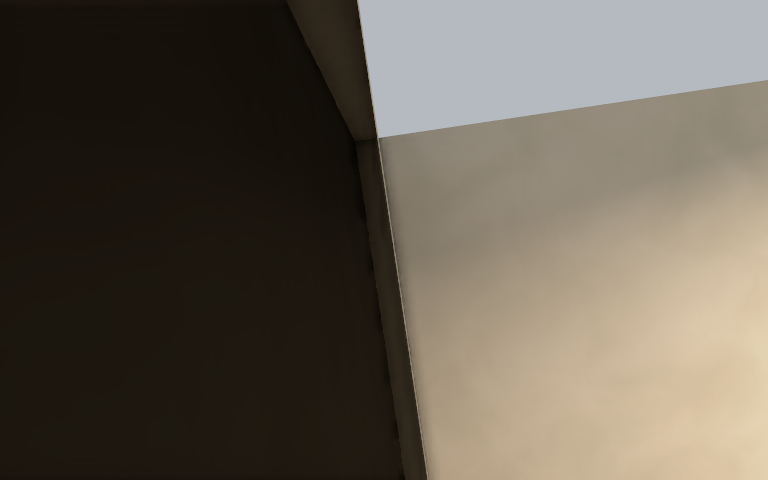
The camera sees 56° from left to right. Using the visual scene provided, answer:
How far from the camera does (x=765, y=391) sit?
2424 mm

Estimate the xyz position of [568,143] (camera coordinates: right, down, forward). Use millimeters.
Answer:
(613, -320, 2398)

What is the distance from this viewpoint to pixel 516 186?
7.889 ft

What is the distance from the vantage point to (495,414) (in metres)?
2.43

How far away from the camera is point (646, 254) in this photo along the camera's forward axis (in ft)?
7.91

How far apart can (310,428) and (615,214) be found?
2064 mm

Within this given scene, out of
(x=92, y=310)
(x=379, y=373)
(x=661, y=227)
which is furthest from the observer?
(x=661, y=227)

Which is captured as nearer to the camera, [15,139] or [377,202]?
[15,139]

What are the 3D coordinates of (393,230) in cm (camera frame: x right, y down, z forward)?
(3.2, -3.2, 241.3)

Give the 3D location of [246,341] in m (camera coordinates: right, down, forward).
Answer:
(-0.069, 0.051, 0.361)

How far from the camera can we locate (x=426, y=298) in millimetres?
2421

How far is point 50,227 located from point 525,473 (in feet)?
8.10

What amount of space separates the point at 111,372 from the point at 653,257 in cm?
242.0

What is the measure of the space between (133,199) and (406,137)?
220.1 cm

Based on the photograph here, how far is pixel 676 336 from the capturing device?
241.9 centimetres

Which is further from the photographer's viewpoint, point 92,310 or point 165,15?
point 165,15

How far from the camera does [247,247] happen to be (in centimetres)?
39.7

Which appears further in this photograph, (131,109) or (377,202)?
(377,202)

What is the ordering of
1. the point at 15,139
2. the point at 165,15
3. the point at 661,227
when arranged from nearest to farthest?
1. the point at 15,139
2. the point at 165,15
3. the point at 661,227

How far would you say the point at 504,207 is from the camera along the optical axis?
2407 millimetres

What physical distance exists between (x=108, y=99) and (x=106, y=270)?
5.6 cm

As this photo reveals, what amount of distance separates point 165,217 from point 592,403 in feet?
7.79

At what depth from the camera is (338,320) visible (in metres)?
0.87
